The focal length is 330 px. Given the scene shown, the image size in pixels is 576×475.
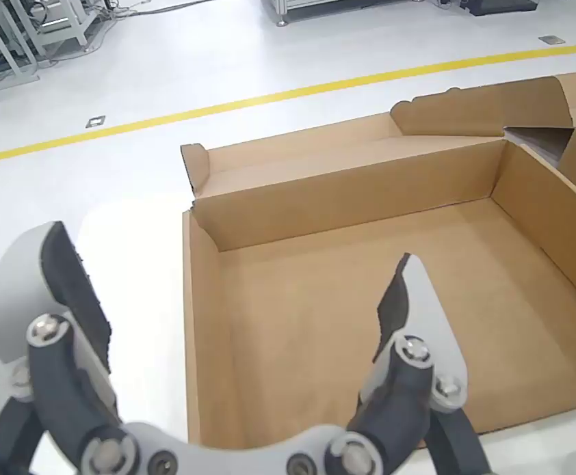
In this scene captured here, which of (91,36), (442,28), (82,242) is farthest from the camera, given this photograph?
(91,36)

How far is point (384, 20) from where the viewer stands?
104.10 inches

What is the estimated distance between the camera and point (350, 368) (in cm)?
26.1

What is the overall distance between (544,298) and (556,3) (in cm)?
359.8

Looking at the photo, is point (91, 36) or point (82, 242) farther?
point (91, 36)

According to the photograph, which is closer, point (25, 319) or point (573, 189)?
point (25, 319)

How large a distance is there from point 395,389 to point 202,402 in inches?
5.74

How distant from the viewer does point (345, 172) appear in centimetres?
32.3

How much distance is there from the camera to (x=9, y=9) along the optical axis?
2631 millimetres

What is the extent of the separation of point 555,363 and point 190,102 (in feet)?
7.159

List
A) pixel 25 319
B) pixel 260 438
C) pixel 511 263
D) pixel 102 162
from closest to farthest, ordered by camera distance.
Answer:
pixel 25 319 → pixel 260 438 → pixel 511 263 → pixel 102 162

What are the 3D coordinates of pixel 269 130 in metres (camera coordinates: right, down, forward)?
(-0.099, -0.572, 1.754)

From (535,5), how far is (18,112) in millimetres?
4005

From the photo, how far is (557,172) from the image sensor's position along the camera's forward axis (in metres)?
0.299

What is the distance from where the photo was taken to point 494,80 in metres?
1.954

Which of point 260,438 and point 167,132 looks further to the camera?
point 167,132

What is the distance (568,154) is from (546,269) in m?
0.129

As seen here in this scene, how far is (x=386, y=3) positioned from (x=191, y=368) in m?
3.498

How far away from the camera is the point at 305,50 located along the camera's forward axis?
2397 millimetres

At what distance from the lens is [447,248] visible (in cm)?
33.3

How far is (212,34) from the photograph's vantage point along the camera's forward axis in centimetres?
280.1

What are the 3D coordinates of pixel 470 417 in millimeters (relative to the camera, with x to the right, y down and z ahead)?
(125, 124, 238)

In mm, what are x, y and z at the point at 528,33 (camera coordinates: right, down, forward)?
(1618, -1373, 2340)
